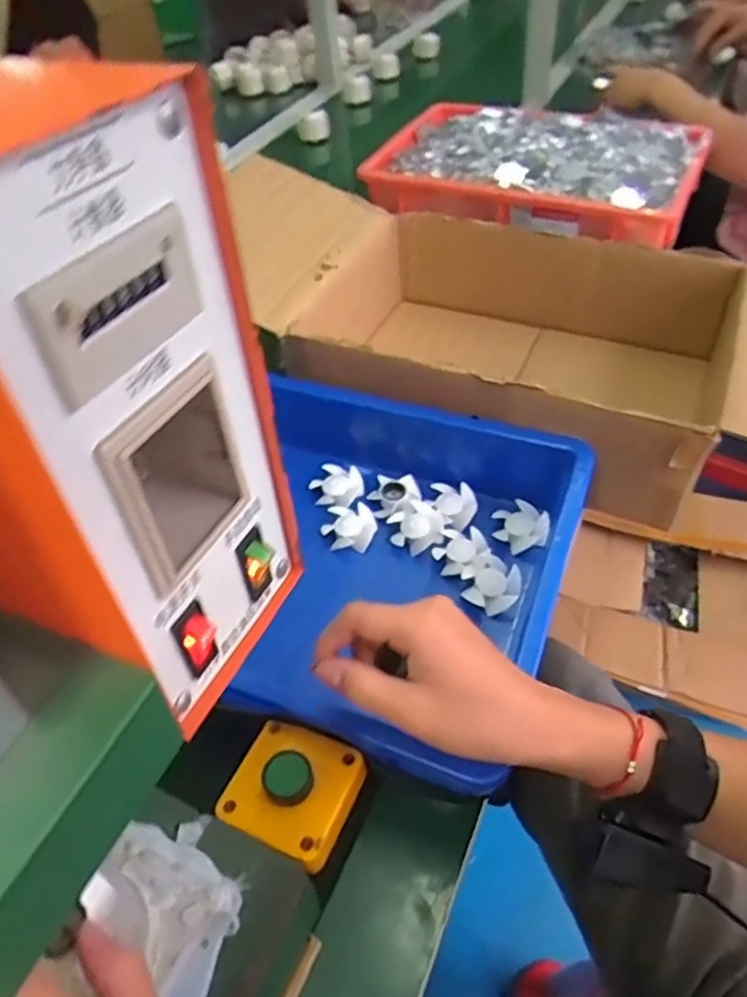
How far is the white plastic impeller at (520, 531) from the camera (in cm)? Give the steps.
Edge pixels: (492, 518), (549, 518)
Real size ~ 4.9 cm
Size in pixels = 549 - 492 = 57 px
Focal length ~ 670 px
Distance from the camera = focal length * real size / size in pixels = 670 * 4.9 / 57 = 57.6 cm
